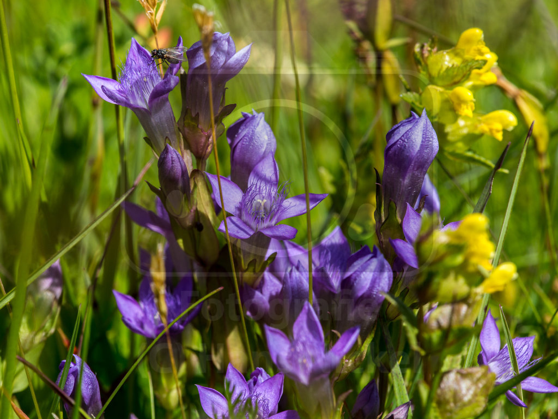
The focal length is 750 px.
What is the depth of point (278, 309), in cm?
15.3
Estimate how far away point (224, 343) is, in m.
0.156
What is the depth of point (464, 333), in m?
0.120
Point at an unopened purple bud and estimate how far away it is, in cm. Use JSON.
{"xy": [407, 161], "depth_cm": 14.3}
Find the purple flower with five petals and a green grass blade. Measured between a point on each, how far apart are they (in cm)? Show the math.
Purple flower with five petals: pixel (260, 203), depth ~ 15.1 cm
Green grass blade: pixel (498, 246), depth ~ 14.8 cm
Gap across the image ~ 4.8 cm
Depth gap = 15.1 - 14.8 = 0.3 cm
Total distance = sqrt(gap across the image**2 + depth gap**2) = sqrt(4.8**2 + 0.3**2) = 4.8 cm
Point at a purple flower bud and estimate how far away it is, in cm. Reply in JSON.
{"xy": [201, 91], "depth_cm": 14.9}
